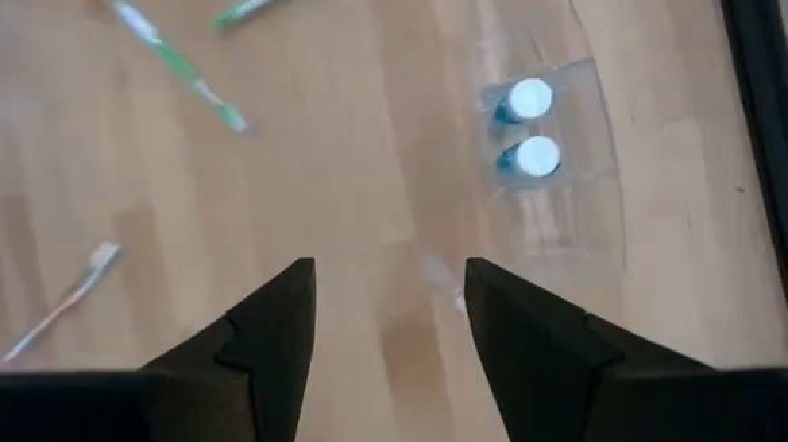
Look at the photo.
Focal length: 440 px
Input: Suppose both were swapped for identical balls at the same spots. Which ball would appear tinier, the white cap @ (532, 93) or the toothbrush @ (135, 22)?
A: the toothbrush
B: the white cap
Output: A: the toothbrush
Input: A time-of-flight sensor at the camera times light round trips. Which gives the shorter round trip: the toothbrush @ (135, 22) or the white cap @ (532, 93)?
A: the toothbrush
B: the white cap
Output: B: the white cap
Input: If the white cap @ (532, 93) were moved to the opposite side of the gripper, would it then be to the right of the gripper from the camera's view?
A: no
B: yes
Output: A: no
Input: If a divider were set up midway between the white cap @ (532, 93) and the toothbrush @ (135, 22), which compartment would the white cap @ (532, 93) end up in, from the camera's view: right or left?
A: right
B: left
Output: A: right
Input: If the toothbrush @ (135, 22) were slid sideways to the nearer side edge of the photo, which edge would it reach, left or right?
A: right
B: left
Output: B: left
